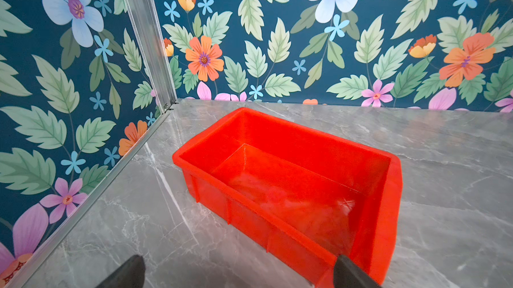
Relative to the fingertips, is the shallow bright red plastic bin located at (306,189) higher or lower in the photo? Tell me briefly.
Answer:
In the photo, the shallow bright red plastic bin located at (306,189) appears higher than the fingertips.
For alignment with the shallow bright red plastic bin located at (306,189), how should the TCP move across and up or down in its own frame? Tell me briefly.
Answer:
Go 3.0 inches to the right and 2.1 inches down.
